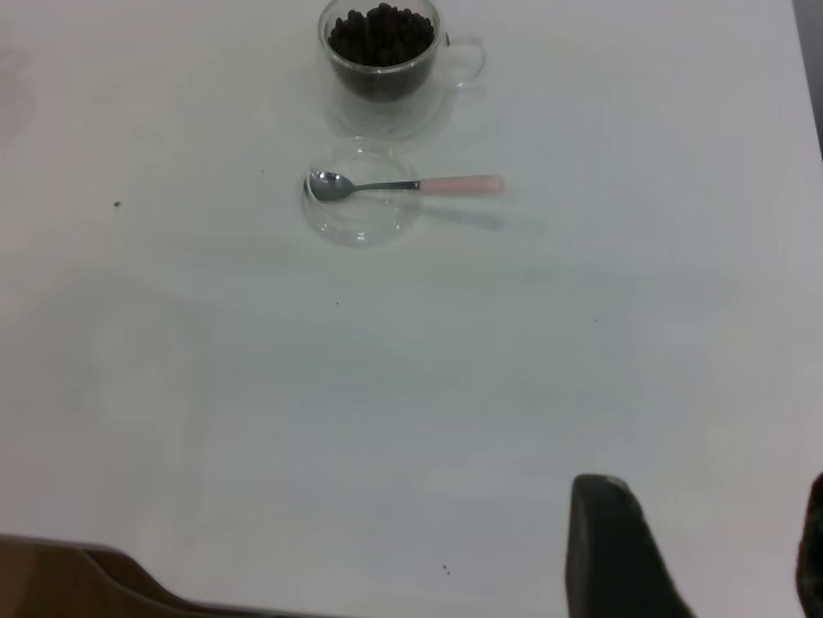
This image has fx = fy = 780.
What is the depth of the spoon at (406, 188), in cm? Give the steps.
True size ≈ 14.1 cm
Opposite edges: (309, 185), (500, 191)
Size in pixels = √((500 − 309)² + (191 − 185)²) = 191 px
Depth = focal length × true size / size in pixels = 780 × 14.1 / 191 = 57.6 cm
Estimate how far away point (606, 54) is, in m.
0.633
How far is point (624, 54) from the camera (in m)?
0.632
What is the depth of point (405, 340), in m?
0.517
